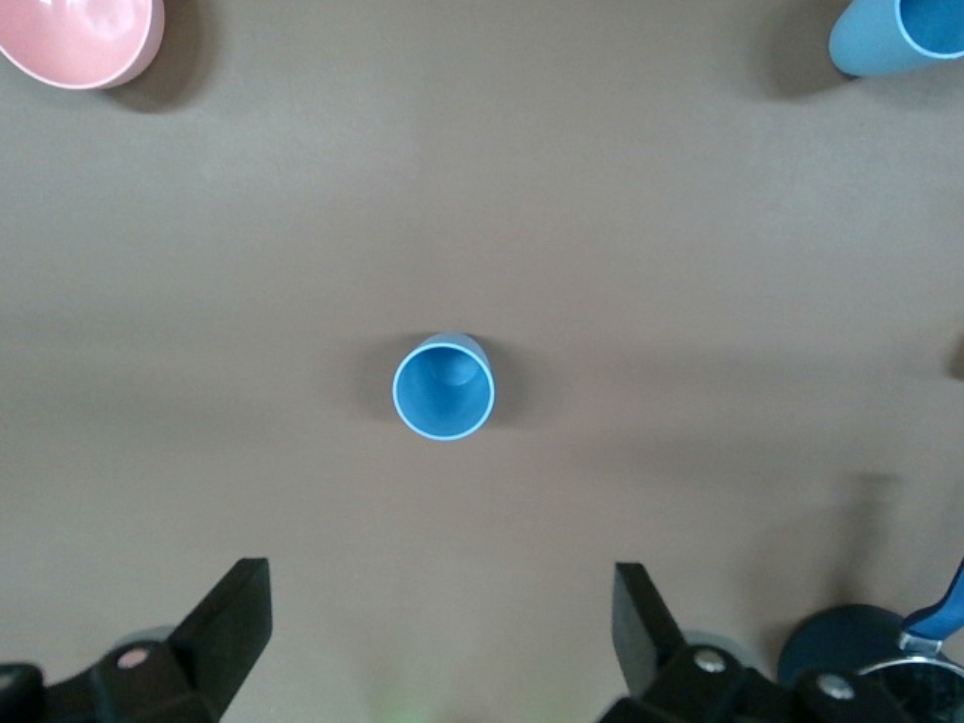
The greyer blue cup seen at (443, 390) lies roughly 15.0 inches from the fingertips.
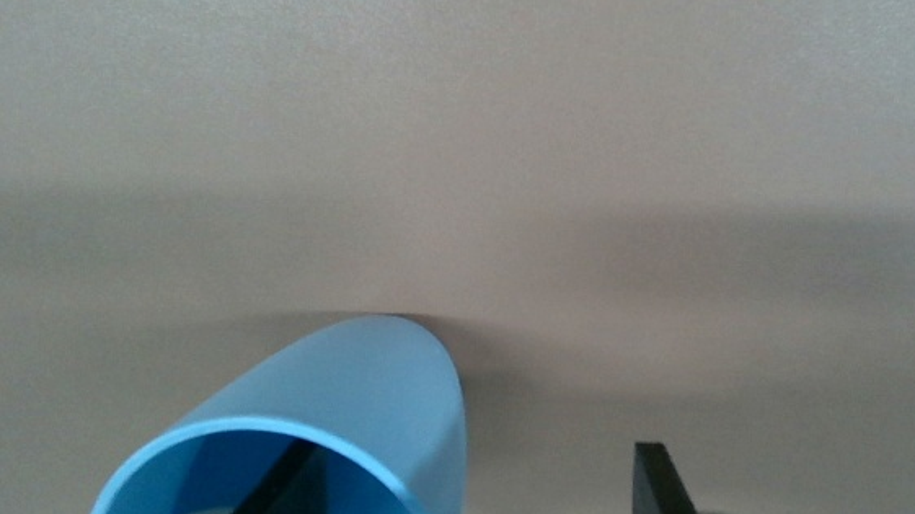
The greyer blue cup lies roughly 1.4 inches from the fingertips.
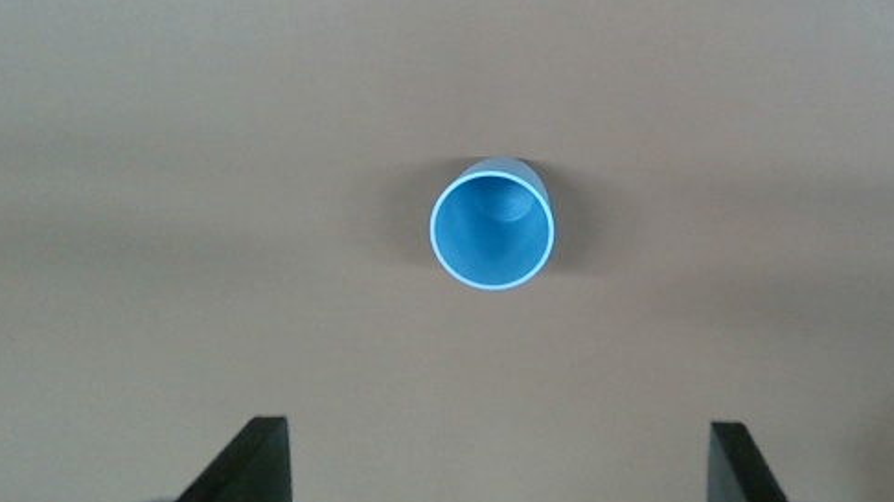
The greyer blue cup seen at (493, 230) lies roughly 15.0 inches from the fingertips.
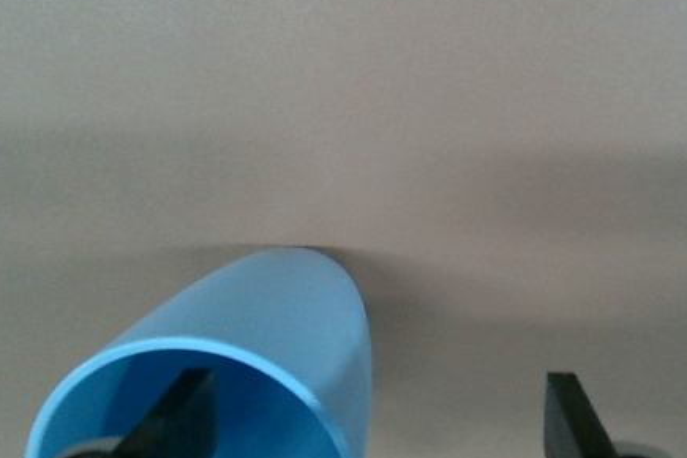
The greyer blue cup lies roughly 1.4 inches from the fingertips.
